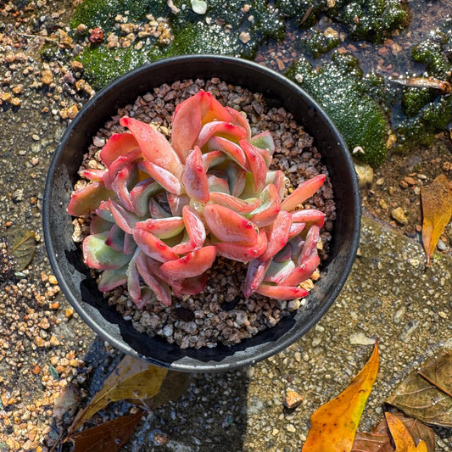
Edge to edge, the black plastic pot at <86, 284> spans 12.3 centimetres.
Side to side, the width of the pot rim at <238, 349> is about 12.1 centimetres.
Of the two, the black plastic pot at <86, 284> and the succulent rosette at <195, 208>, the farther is the black plastic pot.
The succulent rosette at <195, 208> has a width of 8.8 centimetres.
